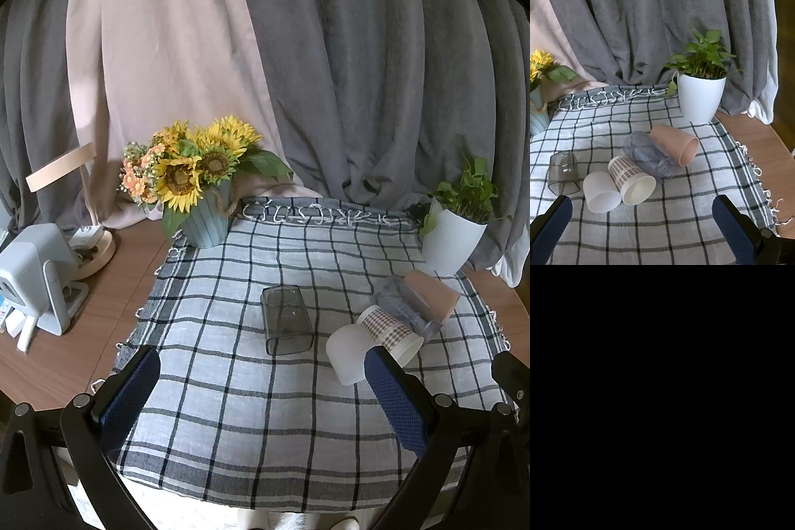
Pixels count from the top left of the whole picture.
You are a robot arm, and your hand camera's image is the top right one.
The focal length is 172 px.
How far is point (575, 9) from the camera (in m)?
0.347
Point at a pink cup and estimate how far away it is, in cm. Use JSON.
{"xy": [675, 145], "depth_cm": 35.7}
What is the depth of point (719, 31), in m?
0.360
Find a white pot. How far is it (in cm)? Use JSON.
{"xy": [701, 98], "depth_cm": 41.8}
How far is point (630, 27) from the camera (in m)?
0.446
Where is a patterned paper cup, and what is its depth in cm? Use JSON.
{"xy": [632, 181], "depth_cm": 29.6}
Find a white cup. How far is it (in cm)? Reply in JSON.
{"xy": [600, 192], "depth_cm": 28.9}
